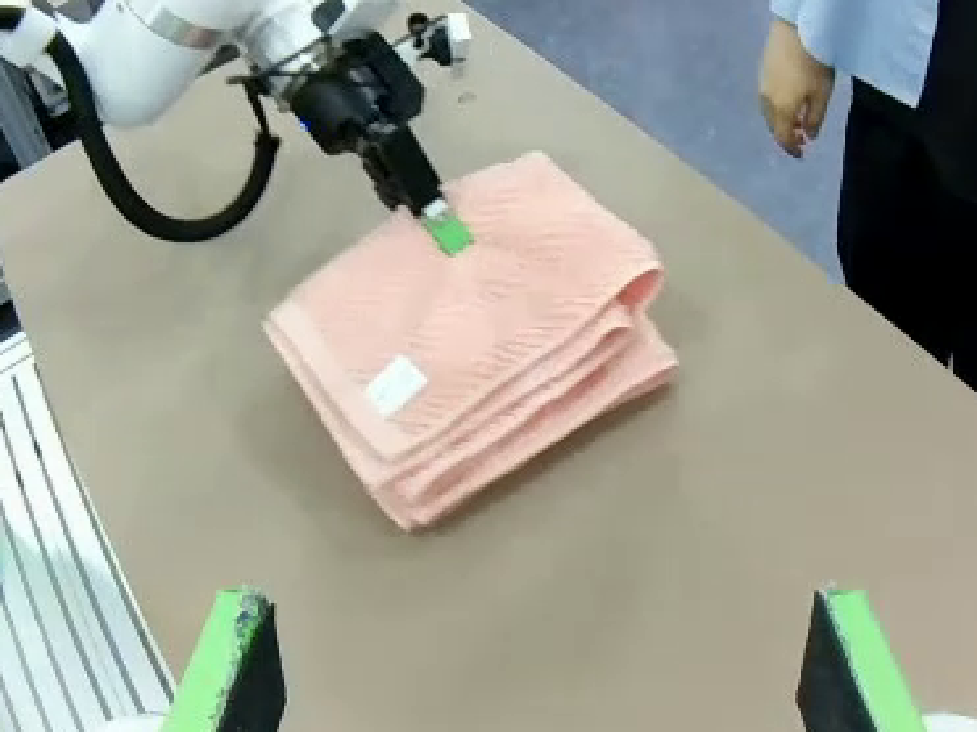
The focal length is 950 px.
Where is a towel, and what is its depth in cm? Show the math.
Location: (472, 340)
Endpoints: (323, 424), (637, 235)
Apparent size = √((637 − 323)² + (424 − 235)²) = 366 px
Actual size ≈ 25.8 cm
Distance from the camera = focal length × actual size ÷ apparent size = 950 × 25.8 ÷ 366 = 67.0 cm
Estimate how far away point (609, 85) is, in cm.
239.7
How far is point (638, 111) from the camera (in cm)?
231.5
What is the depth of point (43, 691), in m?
0.73
